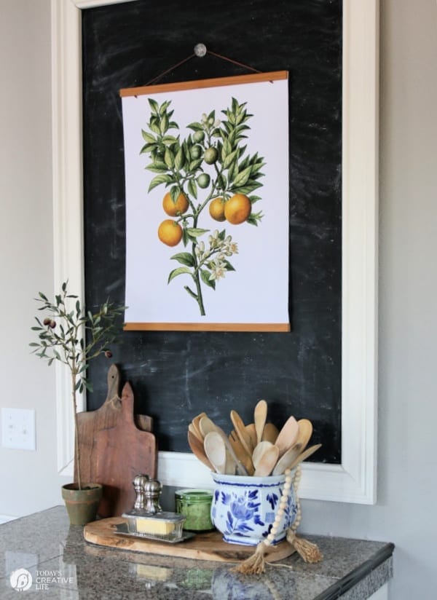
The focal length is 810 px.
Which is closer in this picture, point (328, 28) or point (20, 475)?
point (328, 28)

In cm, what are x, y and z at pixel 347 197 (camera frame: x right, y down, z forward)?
(26, -20, 161)

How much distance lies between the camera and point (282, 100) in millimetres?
1680

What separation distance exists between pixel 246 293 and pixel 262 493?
1.41 ft

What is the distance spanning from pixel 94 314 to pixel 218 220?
15.3 inches

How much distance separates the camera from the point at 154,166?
1808mm

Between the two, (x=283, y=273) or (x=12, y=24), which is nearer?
(x=283, y=273)

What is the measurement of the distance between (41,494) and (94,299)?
0.50 metres

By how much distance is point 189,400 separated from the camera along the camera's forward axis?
1769mm

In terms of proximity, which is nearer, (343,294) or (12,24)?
(343,294)

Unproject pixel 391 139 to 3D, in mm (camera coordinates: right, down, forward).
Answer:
(345, -320, 1608)

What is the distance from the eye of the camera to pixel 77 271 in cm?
188

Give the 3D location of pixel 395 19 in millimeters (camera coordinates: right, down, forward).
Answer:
(354, -561, 1609)

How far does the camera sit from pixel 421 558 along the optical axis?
1571 millimetres

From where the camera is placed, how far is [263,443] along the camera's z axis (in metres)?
1.55

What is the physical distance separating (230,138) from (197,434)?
629 mm

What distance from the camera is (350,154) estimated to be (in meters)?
1.61

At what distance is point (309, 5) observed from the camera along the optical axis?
65.4 inches

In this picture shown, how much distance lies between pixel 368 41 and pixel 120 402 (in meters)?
0.93

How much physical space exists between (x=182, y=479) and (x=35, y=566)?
1.31 ft

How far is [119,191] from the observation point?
1.86 m
